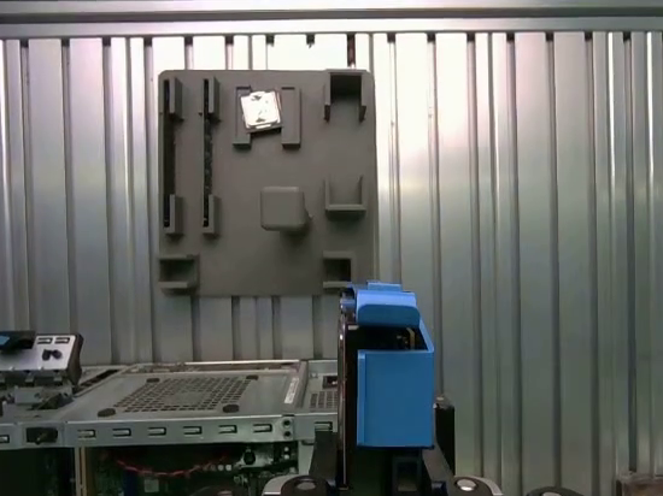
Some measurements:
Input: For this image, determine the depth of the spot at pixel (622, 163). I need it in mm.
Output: 469 mm.
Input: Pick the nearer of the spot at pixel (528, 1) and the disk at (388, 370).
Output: The disk at (388, 370).
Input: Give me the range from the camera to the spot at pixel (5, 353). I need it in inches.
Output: 13.3 in.
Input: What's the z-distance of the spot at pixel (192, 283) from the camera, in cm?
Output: 44.3 cm.
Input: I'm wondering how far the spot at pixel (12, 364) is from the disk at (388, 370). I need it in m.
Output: 0.326 m.
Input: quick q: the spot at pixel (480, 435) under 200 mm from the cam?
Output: No.
